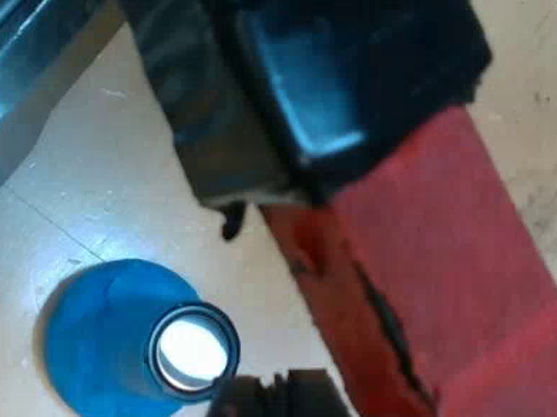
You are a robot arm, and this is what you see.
Give me the depth of the surface at (76, 369).
[A] 0.128 metres [B] 0.444 metres [C] 0.238 metres
Answer:
[C] 0.238 metres
What depth would a depth sensor at the camera report for the surface at (184, 198)?
[A] 0.424 metres [B] 0.273 metres [C] 0.176 metres
Answer:
[B] 0.273 metres
Camera distance of the surface at (150, 157)?
[A] 0.082 metres [B] 0.149 metres [C] 0.270 metres [D] 0.045 metres
Answer:
[C] 0.270 metres
What depth does the camera see the surface at (116, 412) at?
[A] 0.429 metres [B] 0.751 metres [C] 0.245 metres
Answer:
[C] 0.245 metres
Camera distance of the surface at (470, 335)?
[A] 0.182 metres [B] 0.119 metres [C] 0.078 metres [D] 0.051 metres
Answer:
[C] 0.078 metres
Please compute the straight-line distance between the surface at (76, 369) and the surface at (470, 335).
[A] 0.751 metres [B] 0.367 metres [C] 0.180 metres
Answer:
[C] 0.180 metres
From this vantage point, how far off is the surface at (67, 205)?
[A] 0.257 metres [B] 0.130 metres [C] 0.065 metres
Answer:
[A] 0.257 metres
Say whether the surface at (265, 292) is located less than 0.5 metres from the camera that shot this.
[A] No [B] Yes
Answer:
[B] Yes
